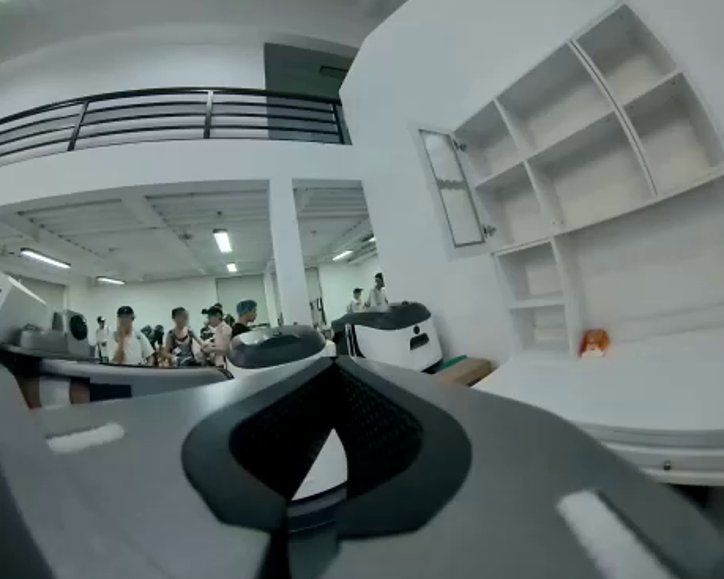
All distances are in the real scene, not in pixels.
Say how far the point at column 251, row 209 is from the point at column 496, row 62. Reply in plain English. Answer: Going straight from the point at column 251, row 209 to the point at column 496, row 62 covers 286 cm.
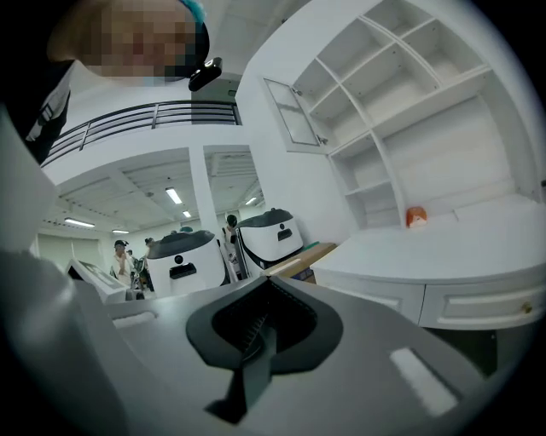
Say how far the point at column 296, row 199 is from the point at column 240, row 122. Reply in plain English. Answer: Going straight from the point at column 296, row 199 to the point at column 240, row 122 covers 197 cm.
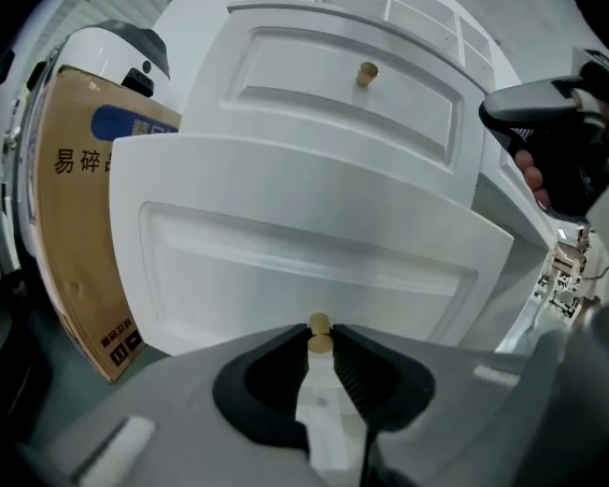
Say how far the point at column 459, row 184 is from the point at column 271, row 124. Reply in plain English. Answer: Going straight from the point at column 459, row 184 to the point at column 271, row 124 covers 23 cm.
